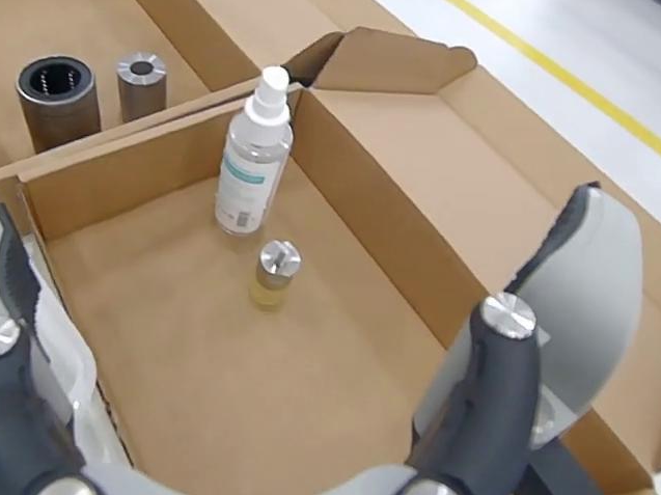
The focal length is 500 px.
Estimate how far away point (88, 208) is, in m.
0.343
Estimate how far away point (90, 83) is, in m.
0.343
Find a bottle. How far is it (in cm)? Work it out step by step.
Pixel: (258, 145)
Endpoints: (225, 143), (288, 157)
Size in pixels = sqrt((288 - 225)^2 + (157 - 143)^2) = 65 px
Real size: about 4.0 cm
Depth = focal length * real size / size in pixels = 500 * 4.0 / 65 = 30.8 cm
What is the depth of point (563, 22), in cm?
201.5
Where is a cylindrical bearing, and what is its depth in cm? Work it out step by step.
Pixel: (60, 95)
Endpoints: (23, 110), (95, 88)
Size in pixels = sqrt((95 - 23)^2 + (110 - 88)^2) = 75 px
Real size: about 5.0 cm
Depth = focal length * real size / size in pixels = 500 * 5.0 / 75 = 33.3 cm
